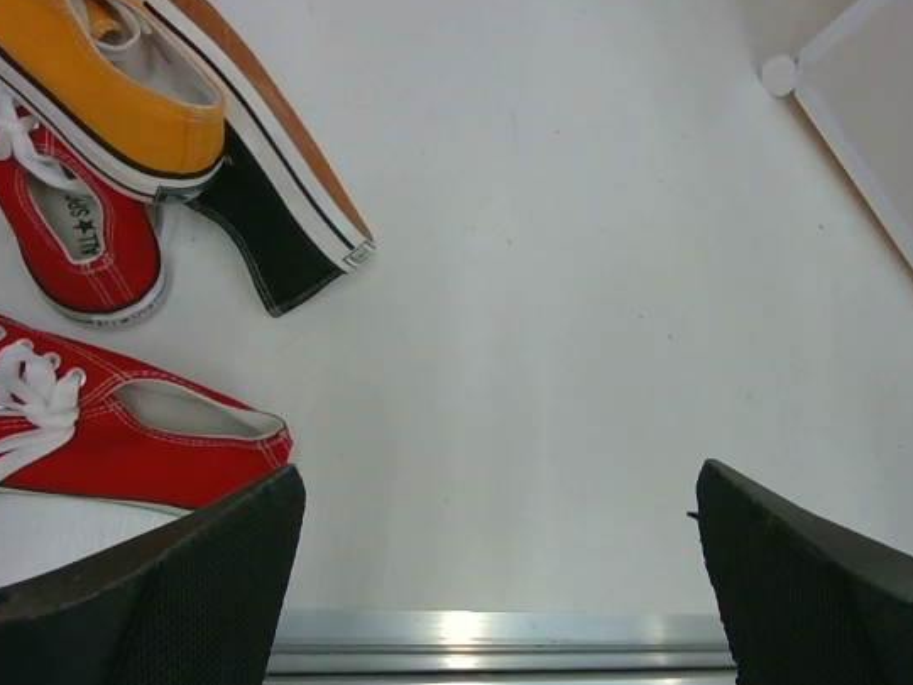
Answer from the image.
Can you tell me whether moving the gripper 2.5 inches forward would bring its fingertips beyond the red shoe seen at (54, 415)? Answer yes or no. No.
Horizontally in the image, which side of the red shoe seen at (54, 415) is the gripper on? right
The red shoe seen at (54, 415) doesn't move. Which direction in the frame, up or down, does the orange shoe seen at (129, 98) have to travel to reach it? down
